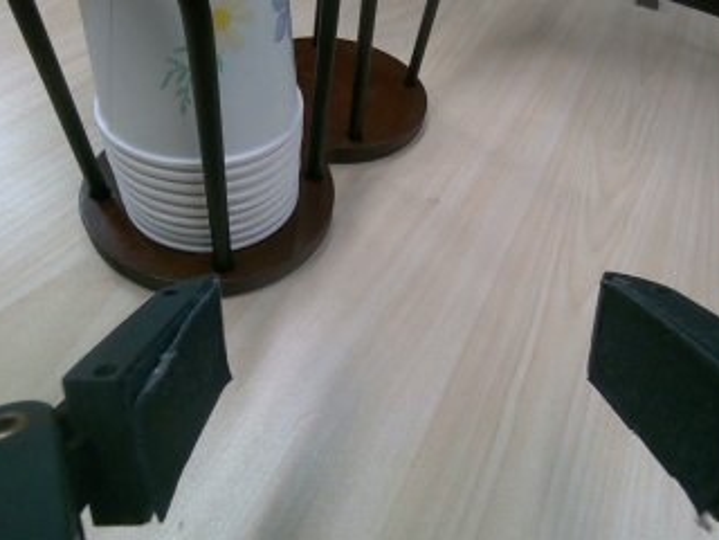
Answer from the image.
Operator: Let me check the distance from the spot at pixel (340,435) to the spot at pixel (423,230). I need it in millimetres. A rough figure will do. Leave out the unit.
Robot: 105
Operator: How far into the scene is the spot at pixel (423,230), counting from the camera, in millimetres? A rough figure will do. Leave out the unit.
Robot: 230
Operator: Quick one: how much further out is the spot at pixel (385,142) than the spot at pixel (340,435), in millimetres? A rough figure will do. Leave out the unit.
Robot: 85
